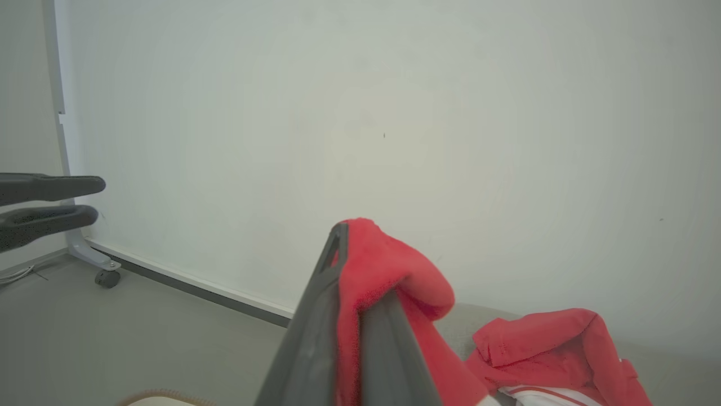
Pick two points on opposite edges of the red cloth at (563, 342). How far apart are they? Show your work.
Real size ≈ 8.2 cm
Edge pixels: (558, 387), (568, 310)
Size in the image = √((568 − 558)² + (387 − 310)²) = 78 px
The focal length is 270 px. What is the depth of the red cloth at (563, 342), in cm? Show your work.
Depth = focal length × real size ÷ size in the image = 270 × 8.2 ÷ 78 = 28.4 cm
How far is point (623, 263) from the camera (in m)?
0.531
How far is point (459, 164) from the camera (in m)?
0.559
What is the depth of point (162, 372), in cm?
62.6
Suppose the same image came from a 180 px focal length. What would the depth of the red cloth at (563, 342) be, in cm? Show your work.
Depth = focal length × real size ÷ size in the image = 180 × 8.2 ÷ 78 = 18.9 cm
